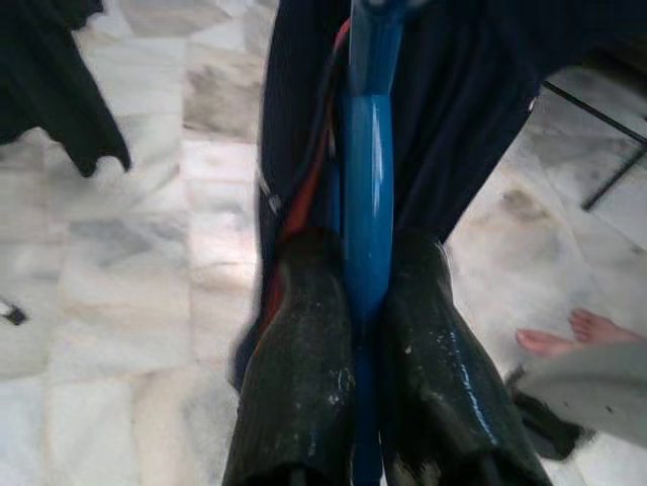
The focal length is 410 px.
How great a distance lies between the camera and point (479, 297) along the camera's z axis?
90.8 cm

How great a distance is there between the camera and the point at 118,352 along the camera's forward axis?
0.79 metres

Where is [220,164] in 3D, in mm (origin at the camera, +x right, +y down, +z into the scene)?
(-258, -203, 1007)

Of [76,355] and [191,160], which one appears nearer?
[76,355]

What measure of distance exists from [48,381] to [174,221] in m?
0.40

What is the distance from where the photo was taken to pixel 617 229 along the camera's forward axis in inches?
40.17

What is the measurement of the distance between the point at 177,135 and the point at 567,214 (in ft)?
3.35

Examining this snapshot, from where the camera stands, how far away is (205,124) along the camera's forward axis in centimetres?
106.3

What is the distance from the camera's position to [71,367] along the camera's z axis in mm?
776

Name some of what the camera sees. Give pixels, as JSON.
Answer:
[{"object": "blue hanger", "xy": [365, 172]}]

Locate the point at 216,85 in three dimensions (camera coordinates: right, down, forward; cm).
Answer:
(-30.2, -45.0, 113.1)

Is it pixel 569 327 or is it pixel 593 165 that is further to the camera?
pixel 593 165

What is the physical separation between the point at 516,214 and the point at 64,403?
42.18 inches

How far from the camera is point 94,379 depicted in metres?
0.77

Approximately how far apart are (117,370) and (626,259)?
46.23 inches

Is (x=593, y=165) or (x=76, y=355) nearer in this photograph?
(x=76, y=355)

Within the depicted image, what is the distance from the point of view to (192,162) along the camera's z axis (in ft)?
3.29

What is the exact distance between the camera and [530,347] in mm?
759
